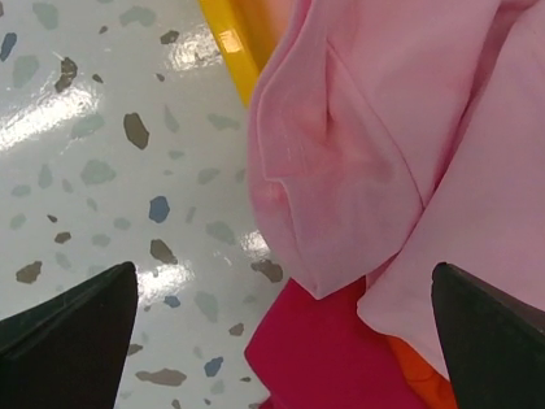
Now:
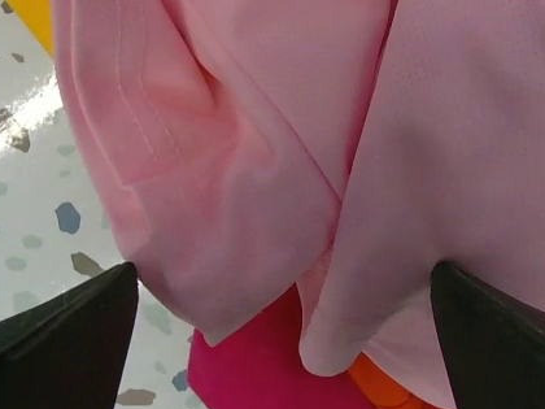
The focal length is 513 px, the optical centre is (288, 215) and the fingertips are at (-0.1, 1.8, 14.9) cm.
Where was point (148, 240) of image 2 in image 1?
[289, 217]
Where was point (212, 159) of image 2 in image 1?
[328, 171]
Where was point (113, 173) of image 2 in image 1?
[262, 168]
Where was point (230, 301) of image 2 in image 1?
[340, 266]
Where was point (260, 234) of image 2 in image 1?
[367, 225]
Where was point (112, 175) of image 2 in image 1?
[261, 169]
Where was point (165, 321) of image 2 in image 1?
[214, 309]
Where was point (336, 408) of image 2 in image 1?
[376, 377]
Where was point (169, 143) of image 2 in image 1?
[301, 156]
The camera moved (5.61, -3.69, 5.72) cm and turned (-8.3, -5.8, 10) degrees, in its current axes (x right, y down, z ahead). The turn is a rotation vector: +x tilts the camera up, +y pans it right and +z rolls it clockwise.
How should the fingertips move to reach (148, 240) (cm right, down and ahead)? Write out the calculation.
In image 1: (289, 217)
Lens distortion: small
With the camera's turn undone = (289, 217) rotated by (8.3, 5.8, -10) degrees = (335, 138)
Disparity in x = 335 - 148 = 187 px
Pixels from centre = 335 - 288 = 47 px
Depth = (focal length * move right - pixels from centre * move ahead) / disparity = (513 * 5.61 - 47 * 5.72) / 187 = (2877.93 - 268.84) / 187 = 2609.09 / 187 = 14.0 cm
Right of the camera = (x - centre x) * depth / focal length = (148 - 288) * 14.0 / 513 = -3.8 cm
Down from the camera = (y - centre y) * depth / focal length = (240 - 215) * 14.0 / 513 = 0.7 cm
From the fingertips = (right, down, depth) - fingertips = (-3.8, 0.7, 14.0) - (-0.1, 1.8, 14.9) = (-3.7, -1.1, -0.9) cm
Between the fingers? maybe
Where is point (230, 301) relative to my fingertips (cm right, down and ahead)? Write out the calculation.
In image 1: (340, 266)
Lens distortion: small
With the camera's turn undone = (340, 266) rotated by (8.3, 5.8, -10) degrees = (395, 178)
Disparity in x = 395 - 230 = 165 px
Pixels from centre = 395 - 288 = 107 px
Depth = (focal length * move right - pixels from centre * move ahead) / disparity = (513 * 5.61 - 107 * 5.72) / 165 = (2877.93 - 612.04) / 165 = 2265.89 / 165 = 13.7 cm
Right of the camera = (x - centre x) * depth / focal length = (230 - 288) * 13.7 / 513 = -1.5 cm
Down from the camera = (y - centre y) * depth / focal length = (301 - 215) * 13.7 / 513 = 2.3 cm
From the fingertips = (right, down, depth) - fingertips = (-1.5, 2.3, 13.7) - (-0.1, 1.8, 14.9) = (-1.4, 0.5, -1.2) cm
Between the fingers? yes
